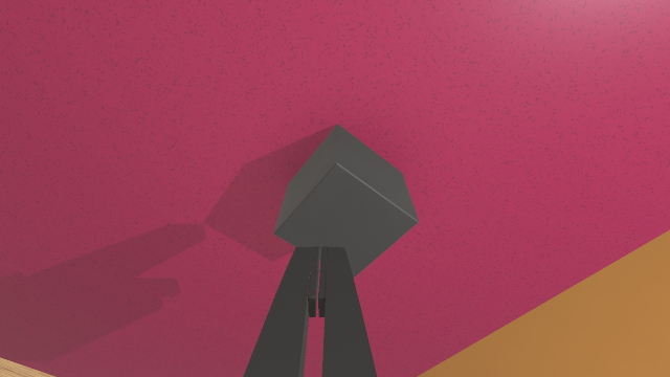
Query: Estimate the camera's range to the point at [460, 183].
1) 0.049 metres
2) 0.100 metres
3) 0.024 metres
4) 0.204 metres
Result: 4)
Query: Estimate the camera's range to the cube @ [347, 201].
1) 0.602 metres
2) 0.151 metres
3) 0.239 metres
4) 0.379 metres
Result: 2)
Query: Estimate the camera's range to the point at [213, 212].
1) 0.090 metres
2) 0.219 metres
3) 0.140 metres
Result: 2)
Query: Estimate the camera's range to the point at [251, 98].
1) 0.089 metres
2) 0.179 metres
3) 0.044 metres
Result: 2)
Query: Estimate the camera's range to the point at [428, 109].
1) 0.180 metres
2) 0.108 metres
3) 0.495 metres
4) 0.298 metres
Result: 1)
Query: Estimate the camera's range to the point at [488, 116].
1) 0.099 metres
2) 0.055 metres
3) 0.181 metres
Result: 3)
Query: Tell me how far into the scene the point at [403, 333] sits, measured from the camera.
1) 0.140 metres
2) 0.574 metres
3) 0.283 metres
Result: 3)
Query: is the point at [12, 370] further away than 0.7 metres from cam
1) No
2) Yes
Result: 2)
